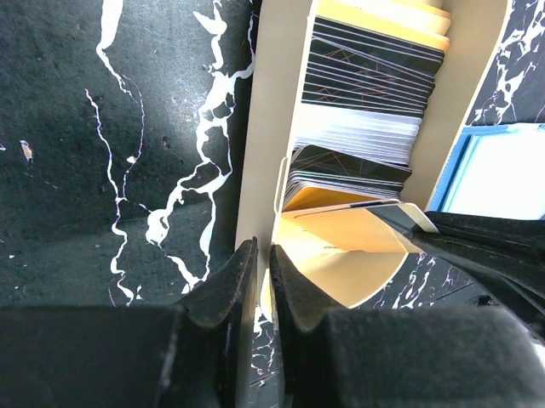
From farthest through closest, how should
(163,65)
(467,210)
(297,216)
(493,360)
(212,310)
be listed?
(467,210) → (297,216) → (163,65) → (212,310) → (493,360)

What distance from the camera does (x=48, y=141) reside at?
0.124 m

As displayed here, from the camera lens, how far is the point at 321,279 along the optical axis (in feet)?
0.712

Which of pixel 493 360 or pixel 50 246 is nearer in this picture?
pixel 493 360

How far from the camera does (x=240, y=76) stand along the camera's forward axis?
0.145m

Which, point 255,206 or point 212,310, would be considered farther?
point 255,206

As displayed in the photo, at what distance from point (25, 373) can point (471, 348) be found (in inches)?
1.62

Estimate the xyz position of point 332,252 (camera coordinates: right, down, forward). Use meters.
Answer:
(0.044, 0.030, 0.222)

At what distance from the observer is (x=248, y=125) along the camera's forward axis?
0.489ft

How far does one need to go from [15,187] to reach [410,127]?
0.604ft

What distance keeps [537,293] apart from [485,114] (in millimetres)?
171

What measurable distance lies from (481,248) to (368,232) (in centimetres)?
4.8

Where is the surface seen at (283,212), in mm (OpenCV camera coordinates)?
(8, 3, 152)

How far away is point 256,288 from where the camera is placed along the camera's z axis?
0.156 metres

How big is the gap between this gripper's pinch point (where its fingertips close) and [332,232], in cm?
4.3

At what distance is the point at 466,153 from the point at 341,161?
0.138 meters

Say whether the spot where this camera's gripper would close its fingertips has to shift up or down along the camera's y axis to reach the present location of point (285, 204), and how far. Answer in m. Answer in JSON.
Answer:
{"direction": "up", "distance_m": 0.020}

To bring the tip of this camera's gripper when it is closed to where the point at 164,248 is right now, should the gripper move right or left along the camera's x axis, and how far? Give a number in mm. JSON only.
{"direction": "left", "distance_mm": 51}

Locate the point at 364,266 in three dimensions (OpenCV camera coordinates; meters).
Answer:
(0.063, 0.039, 0.215)

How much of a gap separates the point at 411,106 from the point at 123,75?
0.136 metres

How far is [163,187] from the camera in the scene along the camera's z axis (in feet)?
0.512

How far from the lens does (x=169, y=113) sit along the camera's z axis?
5.49 inches

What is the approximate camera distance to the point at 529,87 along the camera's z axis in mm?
249

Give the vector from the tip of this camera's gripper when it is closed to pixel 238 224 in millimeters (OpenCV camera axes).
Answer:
(-12, -9, 22)

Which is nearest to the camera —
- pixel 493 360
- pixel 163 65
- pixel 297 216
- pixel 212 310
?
pixel 493 360

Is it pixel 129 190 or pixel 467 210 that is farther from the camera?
pixel 467 210

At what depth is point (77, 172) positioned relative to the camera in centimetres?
13.5
